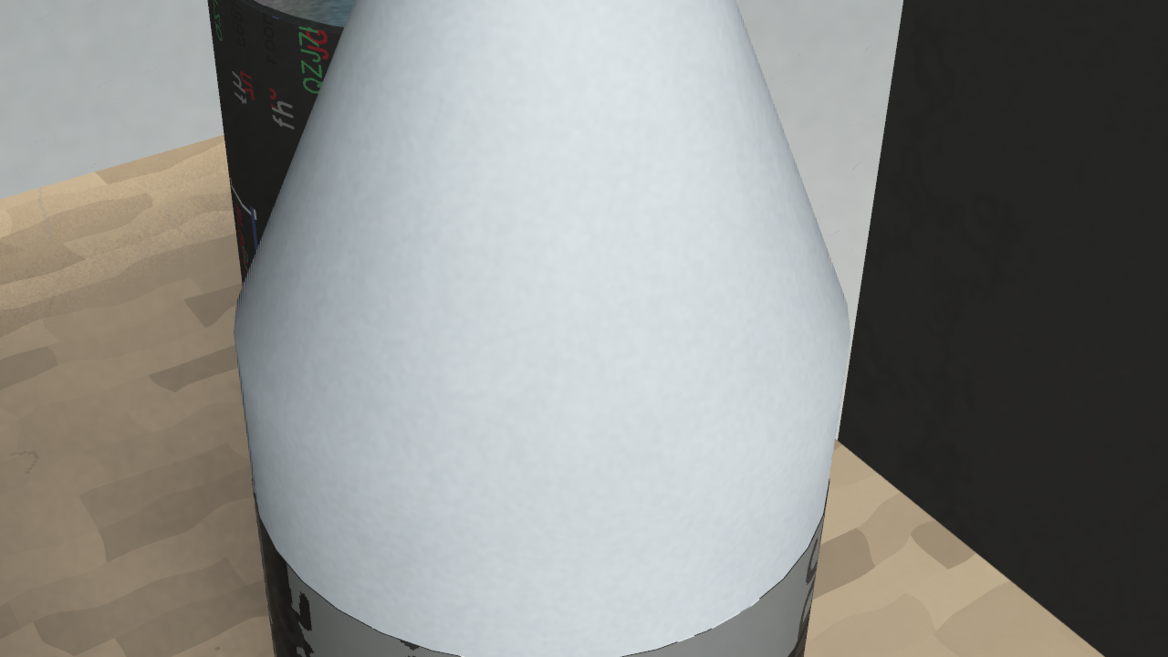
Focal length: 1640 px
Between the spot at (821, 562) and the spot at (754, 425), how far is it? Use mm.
Approx. 171 millimeters

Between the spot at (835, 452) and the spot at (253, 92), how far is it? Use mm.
Approx. 150 millimeters

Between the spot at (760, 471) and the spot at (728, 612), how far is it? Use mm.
Approx. 15 millimeters

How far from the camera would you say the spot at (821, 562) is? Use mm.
Approx. 296 millimeters

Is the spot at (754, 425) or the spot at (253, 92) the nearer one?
The spot at (754, 425)

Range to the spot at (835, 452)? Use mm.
Approx. 321 millimeters

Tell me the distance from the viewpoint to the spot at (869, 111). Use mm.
Approx. 1938 millimeters

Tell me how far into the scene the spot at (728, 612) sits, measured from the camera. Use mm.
Approx. 141 millimeters

